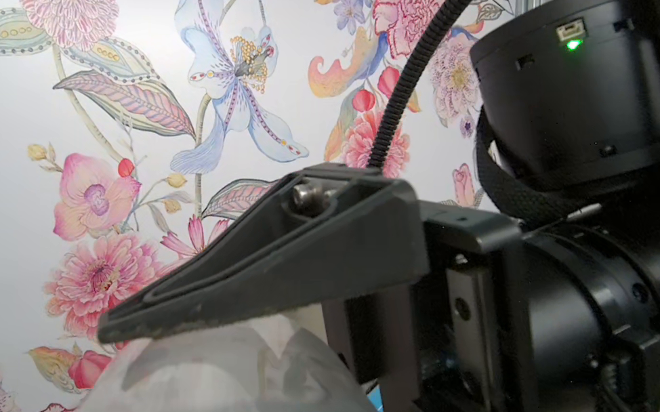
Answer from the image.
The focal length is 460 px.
What's the distance to the spot at pixel 270,149 from the camera position? Roughly is fine.
Around 58 centimetres.
Tell me the distance between the camera and the spot at pixel 559,9. Roughly is fine.
Around 15 centimetres.
Say the depth of the spot at pixel 75,131. Roughly is fine.
Around 44 centimetres.
Estimate how far from the lens the spot at pixel 295,305 is. Roughly is fine.
Around 10 centimetres.
For the spot at pixel 195,32 and the spot at pixel 326,296, how much farther from the camera is the first? Roughly is fine.
Around 41 centimetres.
Can you tell how far the spot at pixel 50,46 is from the camera? Roughly is fine.
Around 42 centimetres.
